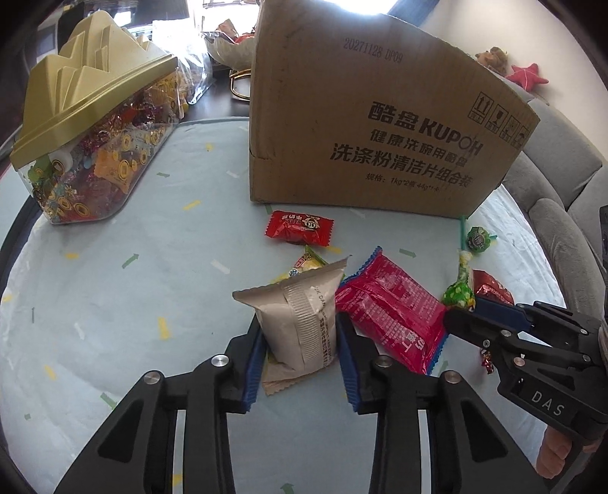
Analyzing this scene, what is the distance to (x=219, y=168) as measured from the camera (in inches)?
7.68

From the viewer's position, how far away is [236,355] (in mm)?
83

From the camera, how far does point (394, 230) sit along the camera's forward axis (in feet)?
0.598

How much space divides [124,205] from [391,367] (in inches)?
8.70

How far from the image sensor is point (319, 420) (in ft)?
0.326

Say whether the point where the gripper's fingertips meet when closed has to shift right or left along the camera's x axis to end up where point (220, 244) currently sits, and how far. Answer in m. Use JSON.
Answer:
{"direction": "left", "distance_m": 0.054}

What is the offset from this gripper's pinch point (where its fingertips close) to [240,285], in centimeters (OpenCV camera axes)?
(-3.6, -1.9, 0.6)

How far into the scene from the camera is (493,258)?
0.619ft

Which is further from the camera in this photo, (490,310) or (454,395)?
(490,310)

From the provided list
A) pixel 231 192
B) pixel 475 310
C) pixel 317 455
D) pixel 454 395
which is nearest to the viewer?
pixel 454 395

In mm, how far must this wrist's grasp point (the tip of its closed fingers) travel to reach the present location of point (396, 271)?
68

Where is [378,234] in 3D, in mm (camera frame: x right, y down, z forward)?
(60, -19, 176)

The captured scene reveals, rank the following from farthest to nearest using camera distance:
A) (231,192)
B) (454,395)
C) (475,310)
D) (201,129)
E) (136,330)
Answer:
(201,129) > (231,192) > (475,310) > (136,330) > (454,395)

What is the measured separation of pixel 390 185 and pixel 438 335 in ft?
0.374

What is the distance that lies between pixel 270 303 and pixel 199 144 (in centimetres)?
21.4

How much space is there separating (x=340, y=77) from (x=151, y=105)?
0.200 metres

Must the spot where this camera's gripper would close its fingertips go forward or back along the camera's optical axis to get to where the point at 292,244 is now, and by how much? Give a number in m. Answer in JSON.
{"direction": "forward", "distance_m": 0.027}

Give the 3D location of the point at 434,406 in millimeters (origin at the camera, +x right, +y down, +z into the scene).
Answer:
(47, 52, 60)

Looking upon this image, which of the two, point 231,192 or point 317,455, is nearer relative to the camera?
point 317,455

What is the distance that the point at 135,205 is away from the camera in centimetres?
15.8

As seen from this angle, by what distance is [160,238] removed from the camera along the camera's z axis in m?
0.145

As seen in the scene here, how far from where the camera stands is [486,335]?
95mm

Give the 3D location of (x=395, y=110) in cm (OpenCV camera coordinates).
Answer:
(5.6, -8.8, 11.0)

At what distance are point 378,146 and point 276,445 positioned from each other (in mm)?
183

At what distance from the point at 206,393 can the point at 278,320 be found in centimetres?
4.1

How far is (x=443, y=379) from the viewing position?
6.2 cm

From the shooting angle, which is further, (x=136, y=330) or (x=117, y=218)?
(x=117, y=218)
